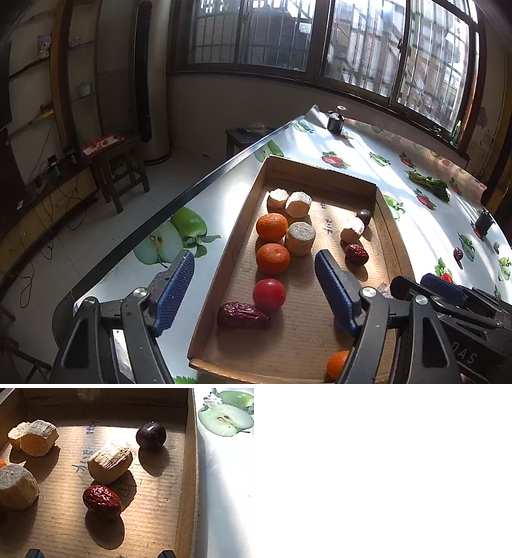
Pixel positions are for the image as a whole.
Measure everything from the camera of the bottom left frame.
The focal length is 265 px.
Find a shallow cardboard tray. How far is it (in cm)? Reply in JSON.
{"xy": [192, 465], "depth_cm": 17.8}
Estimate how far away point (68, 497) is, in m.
0.212
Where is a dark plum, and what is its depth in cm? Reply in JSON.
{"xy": [151, 434], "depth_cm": 21.7}
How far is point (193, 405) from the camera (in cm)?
20.9
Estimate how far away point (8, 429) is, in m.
0.289
